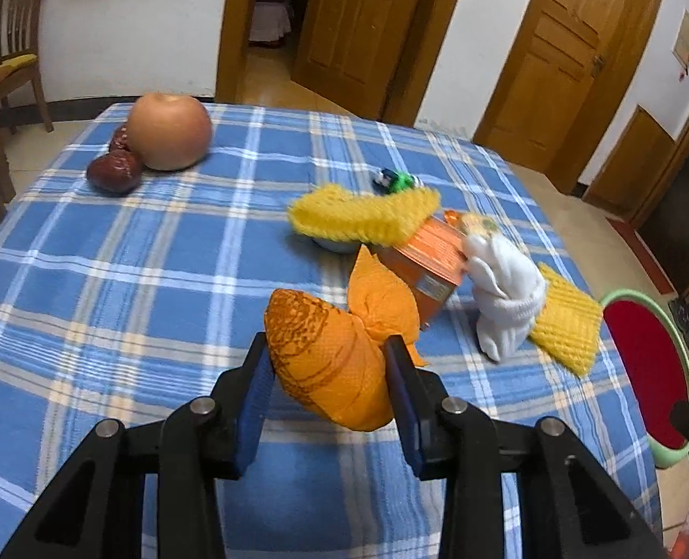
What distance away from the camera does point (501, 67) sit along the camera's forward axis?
4.213 ft

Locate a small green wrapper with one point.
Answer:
(399, 183)

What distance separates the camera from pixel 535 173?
6.583ft

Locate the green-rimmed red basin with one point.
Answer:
[627,293]

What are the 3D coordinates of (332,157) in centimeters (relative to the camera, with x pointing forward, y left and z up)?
(31.2, 1.2, 11.9)

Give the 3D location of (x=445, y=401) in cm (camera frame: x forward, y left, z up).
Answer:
(7.9, -2.6, -3.2)

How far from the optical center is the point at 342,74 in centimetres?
173.7

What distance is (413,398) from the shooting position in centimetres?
8.3

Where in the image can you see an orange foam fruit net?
(321, 331)

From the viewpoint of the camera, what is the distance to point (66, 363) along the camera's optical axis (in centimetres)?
13.0

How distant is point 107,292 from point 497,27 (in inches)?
69.11

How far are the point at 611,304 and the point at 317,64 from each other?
212.5 centimetres

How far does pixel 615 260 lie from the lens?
1579 mm

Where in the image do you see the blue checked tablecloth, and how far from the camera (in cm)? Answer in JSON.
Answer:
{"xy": [120, 278], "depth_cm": 17.3}

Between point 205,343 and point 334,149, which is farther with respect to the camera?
point 334,149

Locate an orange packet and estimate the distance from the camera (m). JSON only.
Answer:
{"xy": [427, 260], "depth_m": 0.180}

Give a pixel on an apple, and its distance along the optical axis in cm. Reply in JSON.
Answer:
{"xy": [169, 132], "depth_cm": 21.2}

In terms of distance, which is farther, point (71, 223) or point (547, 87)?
point (547, 87)

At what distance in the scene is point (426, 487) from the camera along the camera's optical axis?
14.1cm

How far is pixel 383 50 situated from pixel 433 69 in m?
0.361

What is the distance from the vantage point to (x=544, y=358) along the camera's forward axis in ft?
0.693

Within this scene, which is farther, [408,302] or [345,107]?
[345,107]

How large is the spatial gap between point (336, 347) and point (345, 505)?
8.7 centimetres
